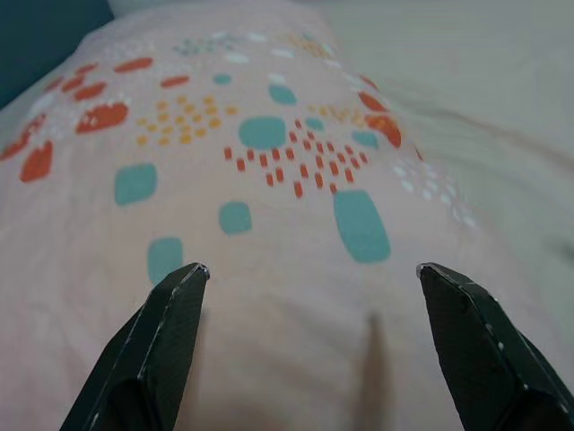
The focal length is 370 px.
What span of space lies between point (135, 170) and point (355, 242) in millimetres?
119

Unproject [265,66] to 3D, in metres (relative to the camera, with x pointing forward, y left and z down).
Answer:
(0.269, 0.018, -0.109)

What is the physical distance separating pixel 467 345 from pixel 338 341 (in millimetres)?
75

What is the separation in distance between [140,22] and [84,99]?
0.214m

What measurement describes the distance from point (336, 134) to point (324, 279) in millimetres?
94

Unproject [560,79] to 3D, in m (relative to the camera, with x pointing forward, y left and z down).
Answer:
(0.487, -0.361, -0.181)

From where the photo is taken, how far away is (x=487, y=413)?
0.076m

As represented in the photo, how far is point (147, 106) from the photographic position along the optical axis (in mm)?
231

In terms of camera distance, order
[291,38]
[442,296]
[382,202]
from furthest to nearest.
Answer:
1. [291,38]
2. [382,202]
3. [442,296]

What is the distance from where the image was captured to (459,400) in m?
0.086

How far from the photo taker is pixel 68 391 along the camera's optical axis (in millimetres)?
148

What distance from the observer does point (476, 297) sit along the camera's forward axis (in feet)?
0.280

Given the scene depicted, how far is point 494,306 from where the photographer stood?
0.083 m

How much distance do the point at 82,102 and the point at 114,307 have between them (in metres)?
0.162

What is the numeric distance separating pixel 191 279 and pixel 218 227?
69 mm

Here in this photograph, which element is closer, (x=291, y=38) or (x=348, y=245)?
(x=348, y=245)

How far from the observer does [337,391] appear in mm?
152

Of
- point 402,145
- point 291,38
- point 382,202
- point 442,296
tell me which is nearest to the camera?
point 442,296

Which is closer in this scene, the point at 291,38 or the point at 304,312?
the point at 304,312

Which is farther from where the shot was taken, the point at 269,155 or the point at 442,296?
the point at 269,155

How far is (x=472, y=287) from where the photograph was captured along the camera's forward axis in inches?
3.54

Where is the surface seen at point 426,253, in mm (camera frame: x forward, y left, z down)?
(172, -64, 18)

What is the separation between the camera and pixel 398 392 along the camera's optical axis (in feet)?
0.507
